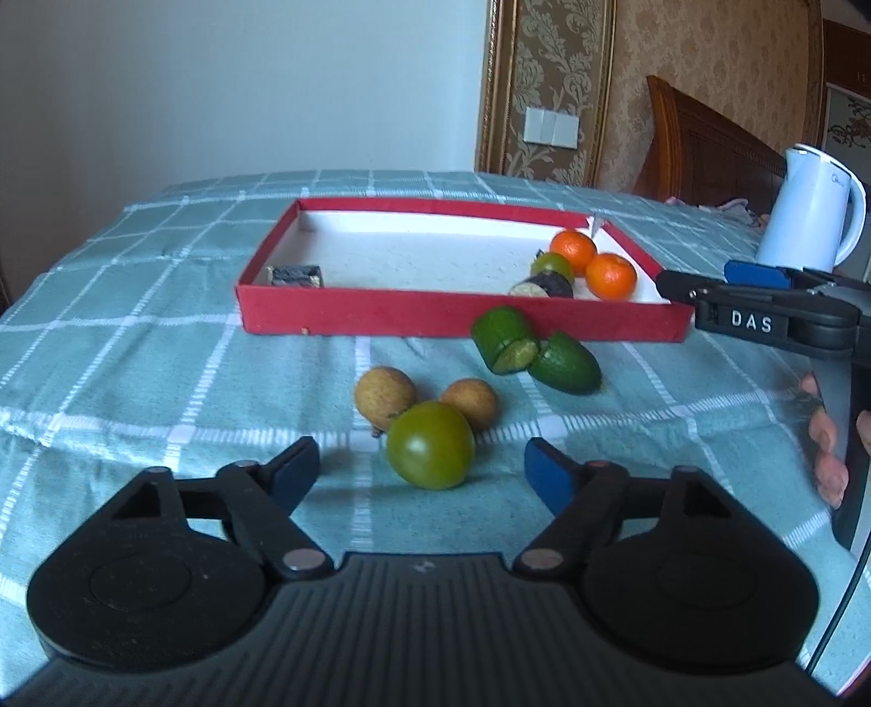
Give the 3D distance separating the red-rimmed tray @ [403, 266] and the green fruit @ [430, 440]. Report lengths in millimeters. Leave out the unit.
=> 203
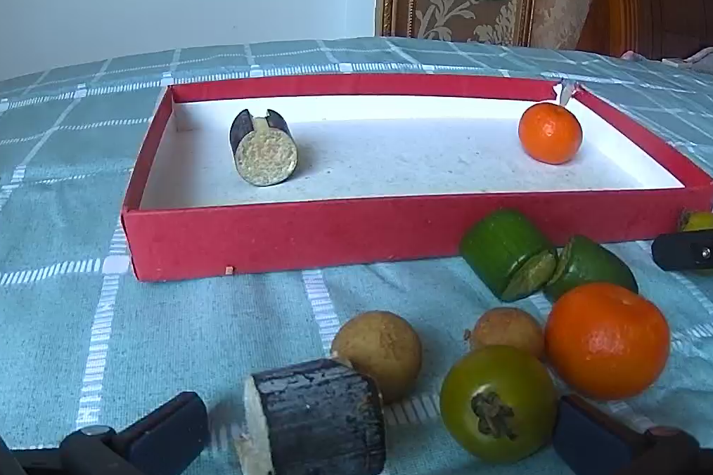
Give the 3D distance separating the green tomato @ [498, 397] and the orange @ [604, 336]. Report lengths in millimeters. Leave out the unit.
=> 48
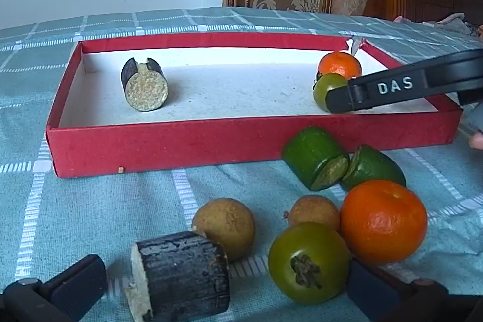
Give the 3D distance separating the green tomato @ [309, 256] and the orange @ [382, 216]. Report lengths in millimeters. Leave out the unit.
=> 47
